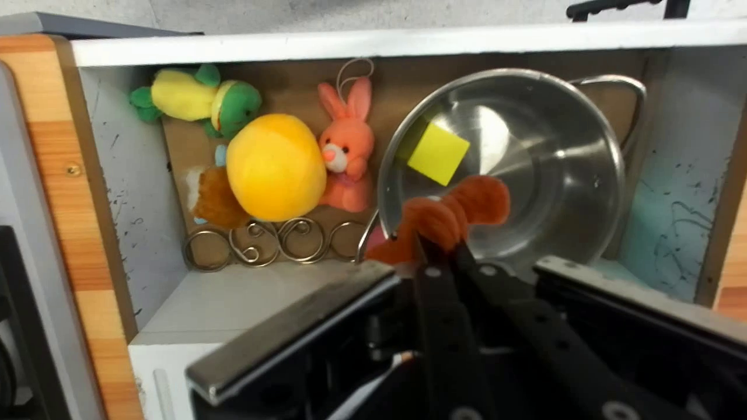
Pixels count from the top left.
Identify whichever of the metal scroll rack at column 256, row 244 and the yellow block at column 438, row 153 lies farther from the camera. the metal scroll rack
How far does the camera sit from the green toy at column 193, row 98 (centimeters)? 25.6 centimeters
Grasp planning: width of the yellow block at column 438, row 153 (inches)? 1.1 inches
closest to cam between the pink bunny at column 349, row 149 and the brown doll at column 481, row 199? the brown doll
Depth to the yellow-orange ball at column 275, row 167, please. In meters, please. 0.239 meters
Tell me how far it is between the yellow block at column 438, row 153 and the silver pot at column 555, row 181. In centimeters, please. 9.2 centimeters
